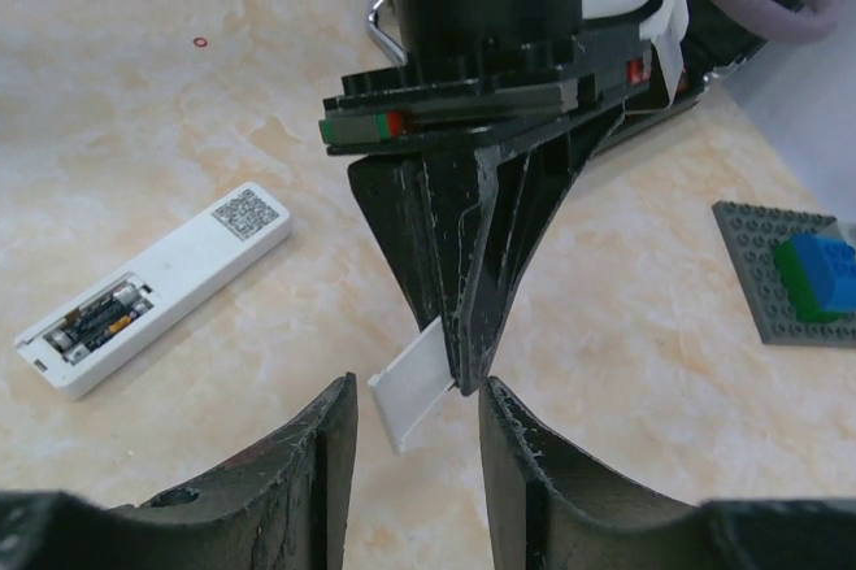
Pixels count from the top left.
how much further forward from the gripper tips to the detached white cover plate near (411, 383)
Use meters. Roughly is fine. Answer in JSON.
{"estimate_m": 0.01}

